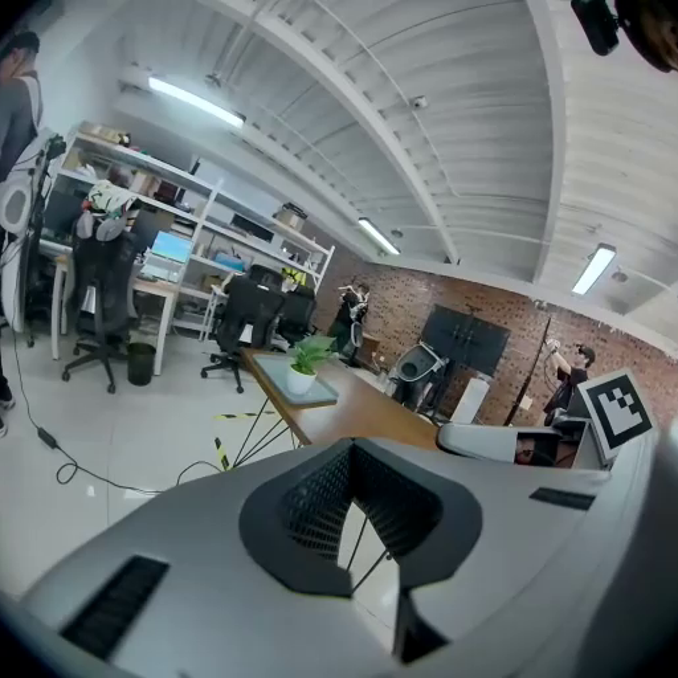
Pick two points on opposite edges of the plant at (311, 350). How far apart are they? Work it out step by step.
Real size ≈ 14.6 cm
Edges: (295, 370), (324, 336)
Size in pixels = sqrt((324 - 295)^2 + (370 - 336)^2) = 45 px
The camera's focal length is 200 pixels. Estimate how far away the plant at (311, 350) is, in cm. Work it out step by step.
Distance from the camera = focal length * real size / size in pixels = 200 * 14.6 / 45 = 64.9 cm
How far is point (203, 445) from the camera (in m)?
0.935
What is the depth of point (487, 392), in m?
2.891
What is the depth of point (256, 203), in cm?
425.9
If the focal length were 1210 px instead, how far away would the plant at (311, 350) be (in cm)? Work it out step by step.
Distance from the camera = focal length * real size / size in pixels = 1210 * 14.6 / 45 = 392.6 cm
